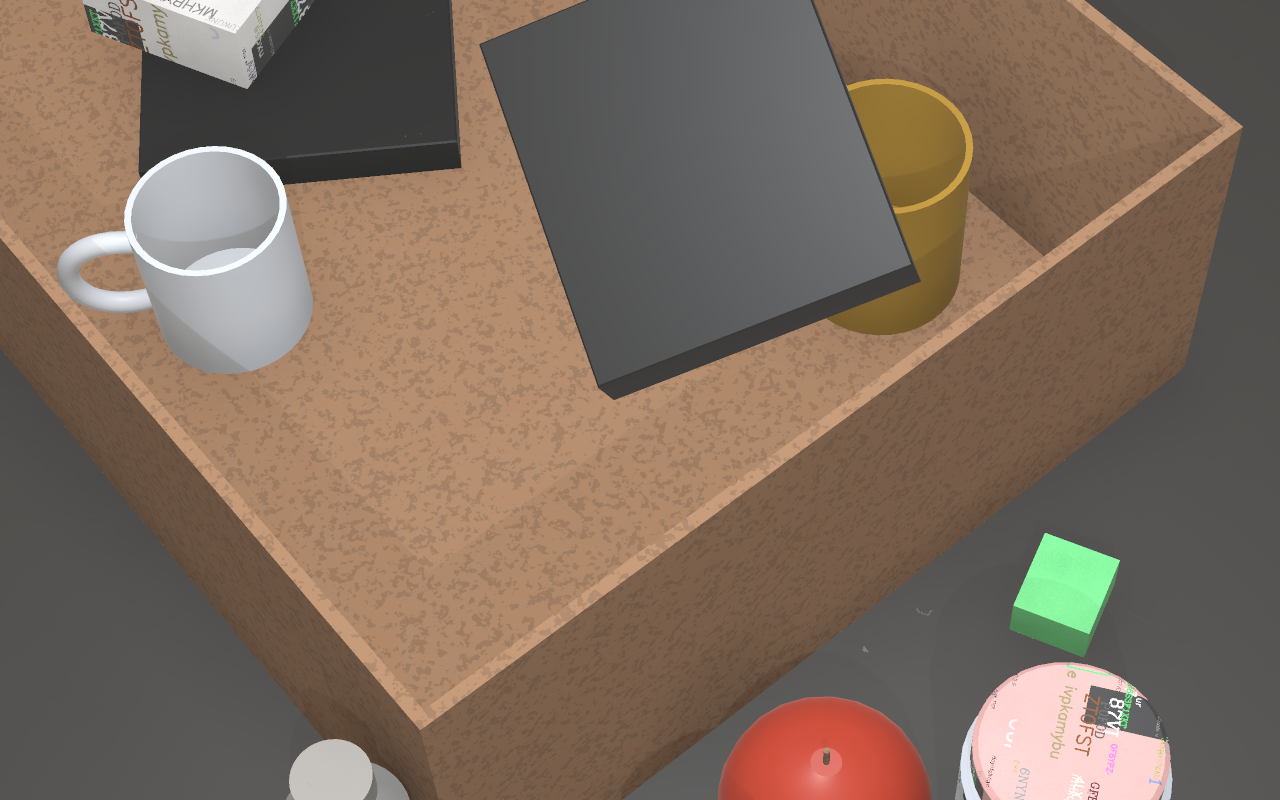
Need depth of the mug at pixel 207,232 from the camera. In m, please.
1.17 metres
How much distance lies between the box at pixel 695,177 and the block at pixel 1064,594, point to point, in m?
0.23 metres
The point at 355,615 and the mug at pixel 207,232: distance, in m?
0.21 metres
